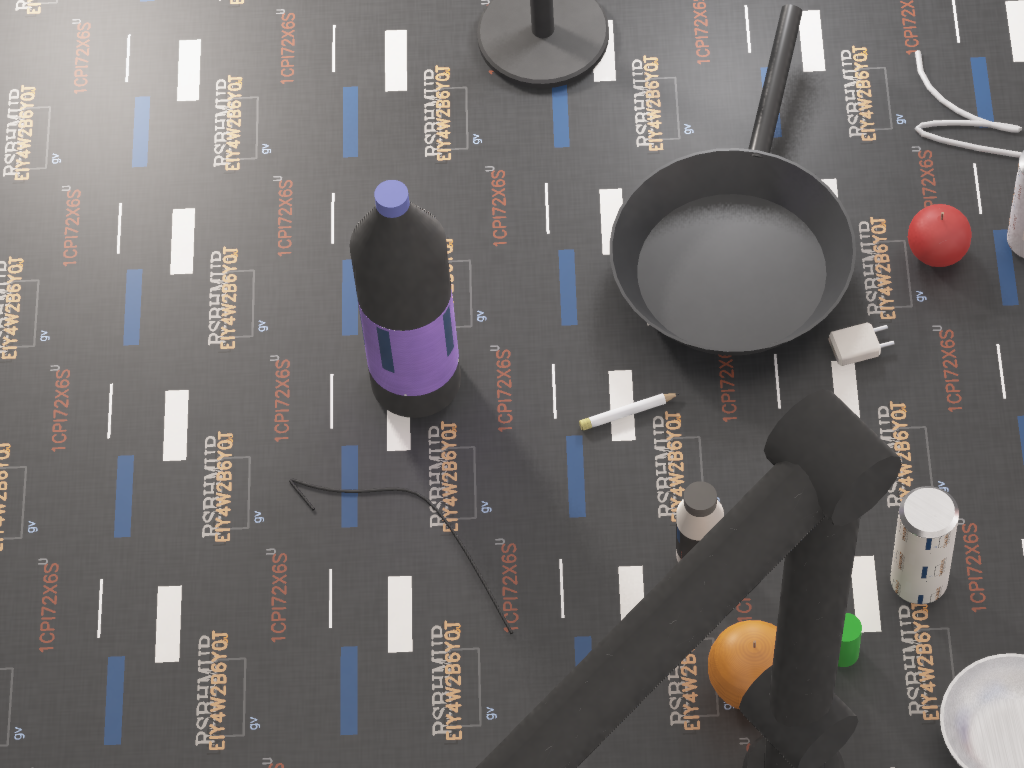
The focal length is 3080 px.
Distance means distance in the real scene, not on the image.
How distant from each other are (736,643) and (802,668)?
0.249 m

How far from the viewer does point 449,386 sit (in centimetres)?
294.8

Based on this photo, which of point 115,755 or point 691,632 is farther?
point 115,755

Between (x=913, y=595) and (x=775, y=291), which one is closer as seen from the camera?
(x=913, y=595)

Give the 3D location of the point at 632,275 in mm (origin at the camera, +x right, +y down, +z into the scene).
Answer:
(118, -107, 3025)

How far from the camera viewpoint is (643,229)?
3.054 metres

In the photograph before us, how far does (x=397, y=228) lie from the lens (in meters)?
2.739

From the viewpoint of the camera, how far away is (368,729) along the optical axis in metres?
2.793

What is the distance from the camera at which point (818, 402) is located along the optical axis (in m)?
2.255

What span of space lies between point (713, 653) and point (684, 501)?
14.0 centimetres

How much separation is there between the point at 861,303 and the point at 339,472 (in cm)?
53.7

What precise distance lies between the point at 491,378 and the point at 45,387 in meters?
0.435

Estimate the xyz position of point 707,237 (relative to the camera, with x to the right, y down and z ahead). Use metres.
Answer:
(0.194, -0.145, 3.055)

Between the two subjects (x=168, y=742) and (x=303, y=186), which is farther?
(x=303, y=186)

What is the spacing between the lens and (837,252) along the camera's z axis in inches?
118.77

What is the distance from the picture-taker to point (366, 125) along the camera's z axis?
3151mm

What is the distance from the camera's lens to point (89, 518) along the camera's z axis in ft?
9.585
